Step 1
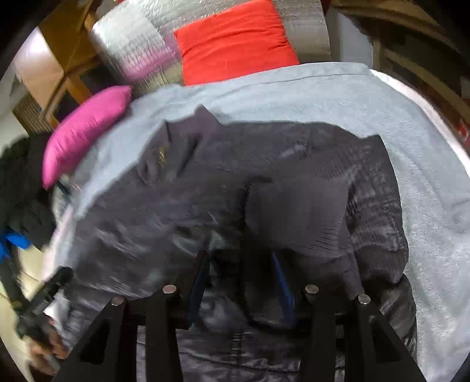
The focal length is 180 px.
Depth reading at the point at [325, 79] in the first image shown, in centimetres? 27.8 cm
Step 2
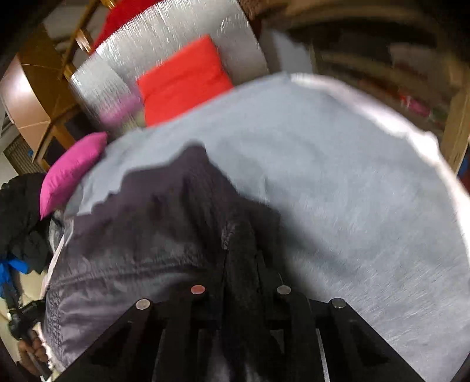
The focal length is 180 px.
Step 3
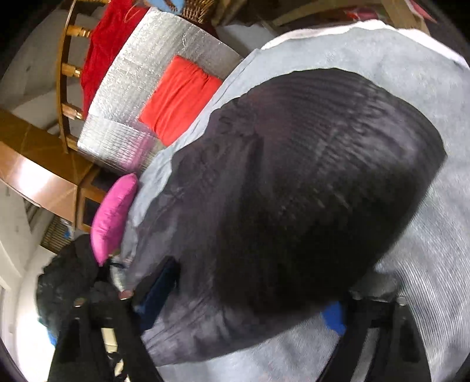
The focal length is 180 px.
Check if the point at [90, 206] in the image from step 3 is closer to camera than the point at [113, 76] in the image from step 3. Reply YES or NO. NO
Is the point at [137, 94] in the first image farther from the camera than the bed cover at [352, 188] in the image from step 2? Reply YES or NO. YES
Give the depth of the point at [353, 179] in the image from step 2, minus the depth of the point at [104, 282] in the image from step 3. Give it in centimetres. -45.7 cm
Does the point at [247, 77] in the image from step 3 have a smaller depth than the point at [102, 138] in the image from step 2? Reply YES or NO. YES
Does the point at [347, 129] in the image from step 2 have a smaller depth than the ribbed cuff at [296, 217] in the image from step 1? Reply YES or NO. NO
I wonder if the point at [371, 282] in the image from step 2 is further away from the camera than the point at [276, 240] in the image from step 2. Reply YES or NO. NO
